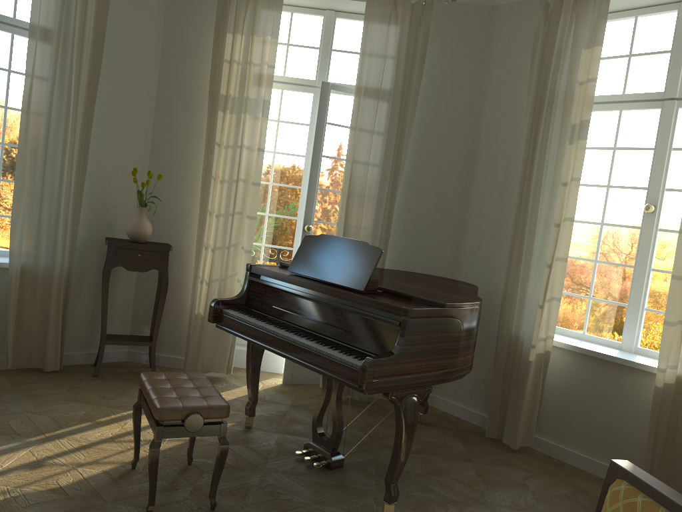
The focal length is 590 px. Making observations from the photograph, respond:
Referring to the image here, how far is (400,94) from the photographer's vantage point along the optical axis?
4.96m

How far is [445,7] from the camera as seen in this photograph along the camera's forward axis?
5031 mm

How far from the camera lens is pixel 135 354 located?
210 inches

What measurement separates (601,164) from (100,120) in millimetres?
4058

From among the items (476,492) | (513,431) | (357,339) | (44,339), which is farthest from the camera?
(44,339)

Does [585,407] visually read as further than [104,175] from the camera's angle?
No

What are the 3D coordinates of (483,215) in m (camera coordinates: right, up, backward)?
(1.20, 0.34, -4.98)

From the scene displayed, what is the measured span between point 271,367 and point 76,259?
1.98 metres

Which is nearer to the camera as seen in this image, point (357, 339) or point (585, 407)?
point (357, 339)

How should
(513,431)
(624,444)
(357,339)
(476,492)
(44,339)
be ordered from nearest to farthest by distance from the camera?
1. (357,339)
2. (476,492)
3. (624,444)
4. (513,431)
5. (44,339)

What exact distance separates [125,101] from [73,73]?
0.55m

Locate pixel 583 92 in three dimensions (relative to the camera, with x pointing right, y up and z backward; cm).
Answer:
(171, 115, -417)

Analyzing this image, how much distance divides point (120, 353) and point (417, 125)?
3312mm

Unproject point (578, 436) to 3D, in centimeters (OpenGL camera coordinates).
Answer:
(172, -131, -428)

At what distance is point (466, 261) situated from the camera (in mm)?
5074

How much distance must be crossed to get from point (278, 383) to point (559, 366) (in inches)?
93.8

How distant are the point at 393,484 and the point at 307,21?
410 centimetres

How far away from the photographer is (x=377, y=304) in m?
3.13

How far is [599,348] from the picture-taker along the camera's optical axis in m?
4.32

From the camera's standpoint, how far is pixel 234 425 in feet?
13.7

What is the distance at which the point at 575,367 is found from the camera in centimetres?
432

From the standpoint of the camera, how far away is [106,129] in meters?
4.96

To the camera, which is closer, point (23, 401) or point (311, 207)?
point (23, 401)
